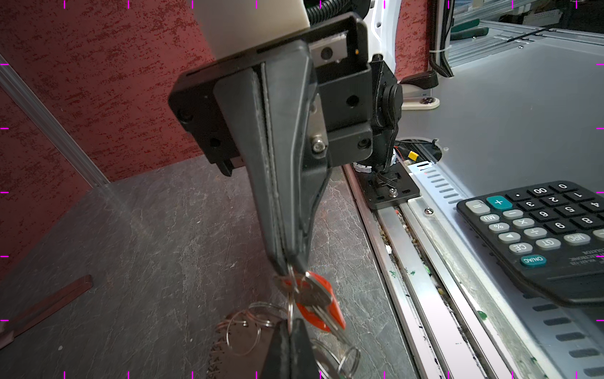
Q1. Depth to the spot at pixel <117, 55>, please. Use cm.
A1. 56.9

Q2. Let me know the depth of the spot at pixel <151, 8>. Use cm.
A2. 52.6

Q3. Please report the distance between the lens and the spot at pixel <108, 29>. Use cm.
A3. 53.9

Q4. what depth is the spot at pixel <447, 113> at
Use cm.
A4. 48.1

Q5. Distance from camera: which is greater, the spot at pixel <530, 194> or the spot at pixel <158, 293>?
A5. spot at pixel <158, 293>

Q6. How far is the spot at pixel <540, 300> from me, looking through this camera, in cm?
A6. 22.0

